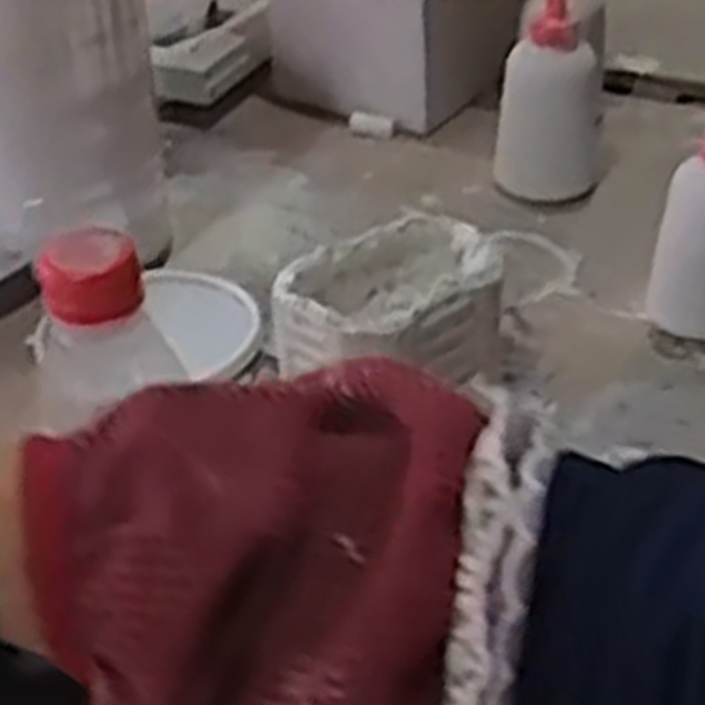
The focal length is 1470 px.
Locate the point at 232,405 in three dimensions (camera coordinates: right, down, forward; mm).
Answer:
(-26, 12, 324)

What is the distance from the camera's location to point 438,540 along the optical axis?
30.0 cm

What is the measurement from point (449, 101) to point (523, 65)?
0.297 ft

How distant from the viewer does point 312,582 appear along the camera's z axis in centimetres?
31.4

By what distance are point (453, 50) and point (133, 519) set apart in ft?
2.40

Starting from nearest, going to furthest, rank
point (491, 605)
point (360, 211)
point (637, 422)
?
1. point (491, 605)
2. point (637, 422)
3. point (360, 211)

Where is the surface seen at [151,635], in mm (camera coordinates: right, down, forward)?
(-41, 58, 296)

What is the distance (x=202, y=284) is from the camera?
86.7 cm

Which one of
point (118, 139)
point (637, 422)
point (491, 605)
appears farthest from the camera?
point (118, 139)

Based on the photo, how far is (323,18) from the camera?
1002 millimetres

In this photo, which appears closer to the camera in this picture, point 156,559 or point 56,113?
point 156,559

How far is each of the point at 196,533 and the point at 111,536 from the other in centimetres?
1.9

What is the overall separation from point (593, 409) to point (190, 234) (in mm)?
290

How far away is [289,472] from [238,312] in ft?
1.76

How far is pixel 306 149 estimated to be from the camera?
102.4 centimetres

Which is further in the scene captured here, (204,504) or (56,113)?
(56,113)

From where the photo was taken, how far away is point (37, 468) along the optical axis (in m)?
0.33

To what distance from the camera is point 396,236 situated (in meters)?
0.76

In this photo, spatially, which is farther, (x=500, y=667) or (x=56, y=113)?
(x=56, y=113)

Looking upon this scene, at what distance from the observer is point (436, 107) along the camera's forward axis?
1.01 metres

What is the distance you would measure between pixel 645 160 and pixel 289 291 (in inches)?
15.59

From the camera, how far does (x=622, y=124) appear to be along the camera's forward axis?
104.3cm

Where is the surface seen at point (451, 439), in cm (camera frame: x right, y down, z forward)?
(2.1, 1.9, 31.4)
